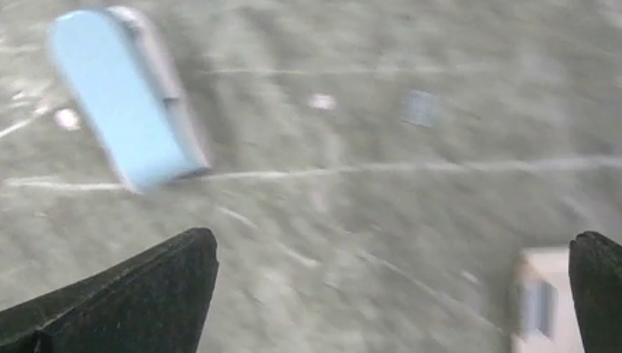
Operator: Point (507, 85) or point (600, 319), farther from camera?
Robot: Point (507, 85).
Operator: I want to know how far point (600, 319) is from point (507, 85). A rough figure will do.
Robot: 0.15 metres.
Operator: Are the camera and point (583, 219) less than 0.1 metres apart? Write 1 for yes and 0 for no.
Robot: 0
